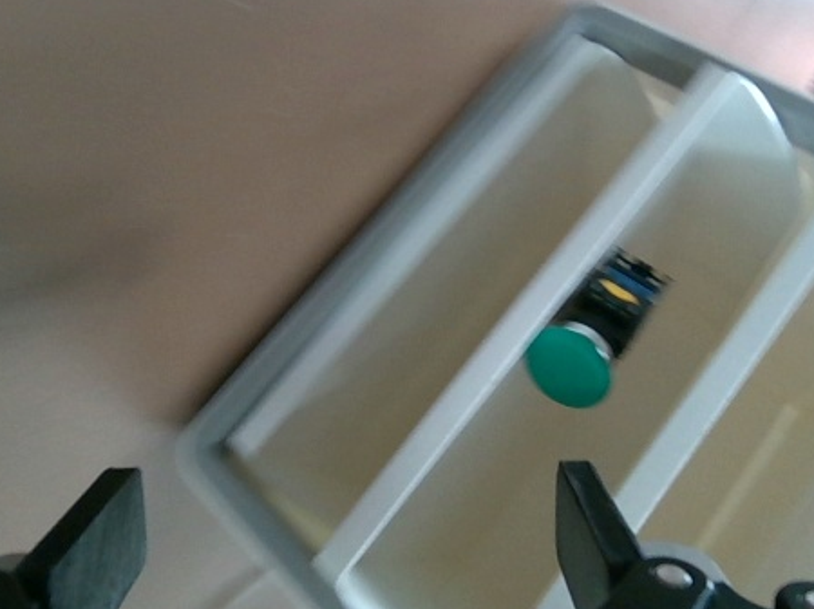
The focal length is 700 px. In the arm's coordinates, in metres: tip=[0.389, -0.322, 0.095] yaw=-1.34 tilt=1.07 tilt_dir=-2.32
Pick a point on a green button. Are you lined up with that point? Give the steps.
Green button: pixel (567, 365)
Spot straight below the gripper: (113, 233)
Gap right in the image ≈ 0.114 m
Gap up in the image ≈ -0.103 m
Image right, in the arm's axes = (cos(yaw), sin(yaw)) = (cos(-1.34), sin(-1.34)) = (0.229, -0.973)
Image up, in the arm's axes = (-sin(yaw), cos(yaw)) = (0.973, 0.229)
Move = gap right * image right + gap up * image up = 0.114 * (0.229, -0.973) + (-0.103) * (0.973, 0.229) = (-0.074, -0.135) m
Goal = tip + move = (0.389, -0.322) + (-0.074, -0.135) = (0.315, -0.457) m
Length of the move = sqrt((-0.074)^2 + (-0.135)^2) = 0.154 m
Lined up (within 0.02 m)? 0.154 >= 0.02, so no
